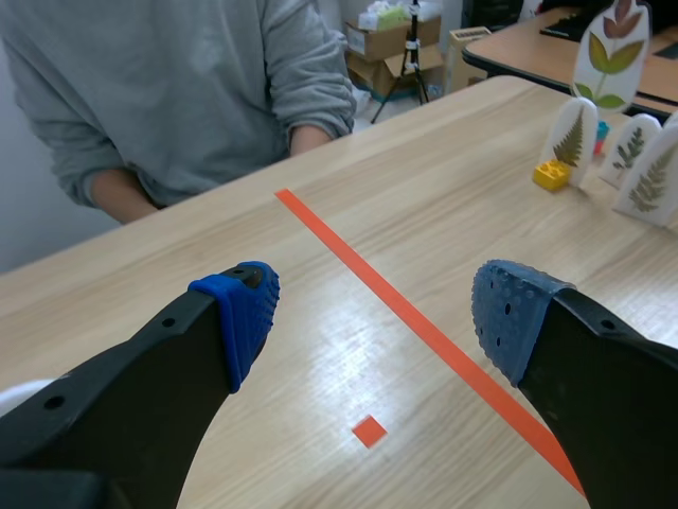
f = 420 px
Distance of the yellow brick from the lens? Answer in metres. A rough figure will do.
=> 0.53
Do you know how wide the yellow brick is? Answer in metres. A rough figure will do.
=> 0.05
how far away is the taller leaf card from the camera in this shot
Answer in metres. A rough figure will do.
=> 0.49
